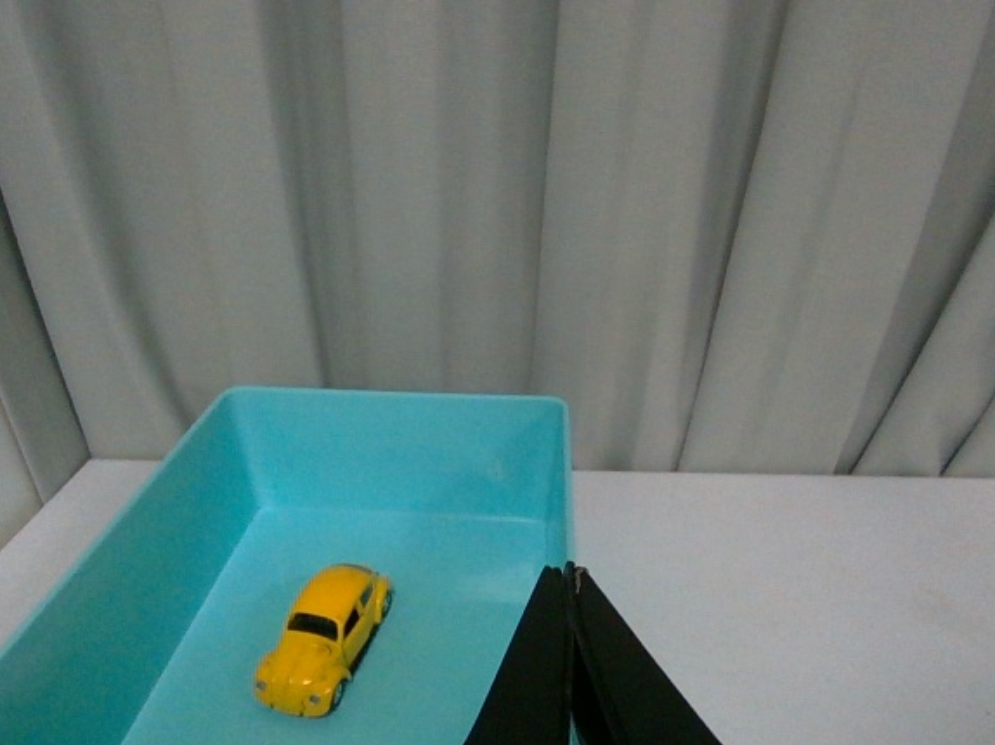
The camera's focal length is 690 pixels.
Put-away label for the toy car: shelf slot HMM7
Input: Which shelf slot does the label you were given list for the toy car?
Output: The label lists shelf slot HMM7.
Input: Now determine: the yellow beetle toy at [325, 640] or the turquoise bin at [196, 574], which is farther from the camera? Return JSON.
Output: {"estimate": "turquoise bin"}
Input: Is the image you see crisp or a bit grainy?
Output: A bit grainy.
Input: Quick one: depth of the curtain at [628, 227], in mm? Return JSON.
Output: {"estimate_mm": 456}
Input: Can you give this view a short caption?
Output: A small toy car sits inside an open plastic bin on a table.
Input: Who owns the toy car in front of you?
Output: Can't tell from the photo.
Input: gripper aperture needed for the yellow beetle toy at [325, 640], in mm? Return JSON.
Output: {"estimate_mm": 45}
